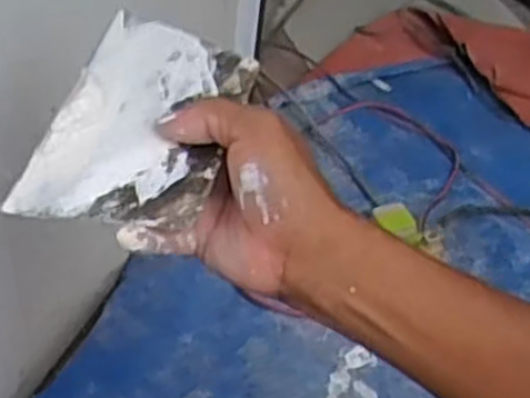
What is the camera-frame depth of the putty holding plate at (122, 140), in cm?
46.7
